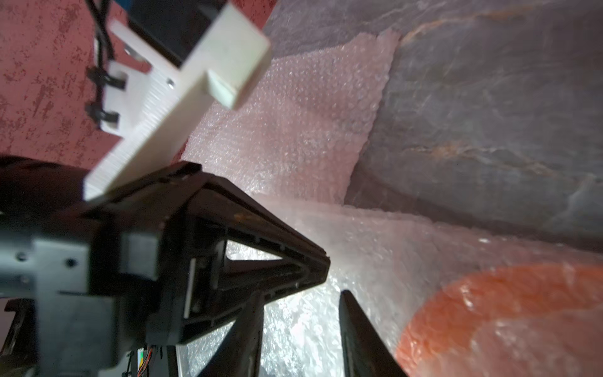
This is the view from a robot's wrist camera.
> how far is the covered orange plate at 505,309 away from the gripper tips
Approx. 97 mm.
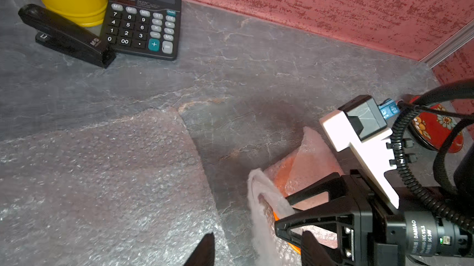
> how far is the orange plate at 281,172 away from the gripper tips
Approx. 197 mm.
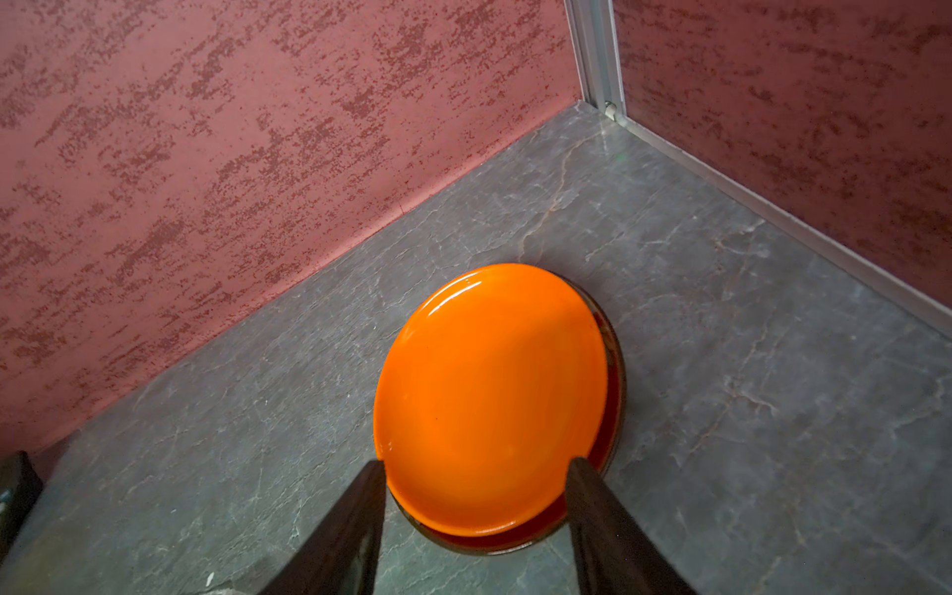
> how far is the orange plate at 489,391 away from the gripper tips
Approx. 118 mm.
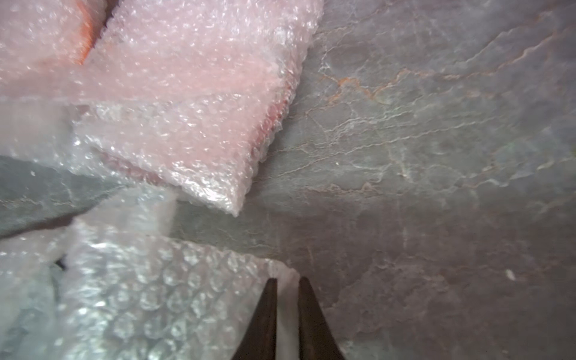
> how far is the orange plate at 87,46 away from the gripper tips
Approx. 223 mm.
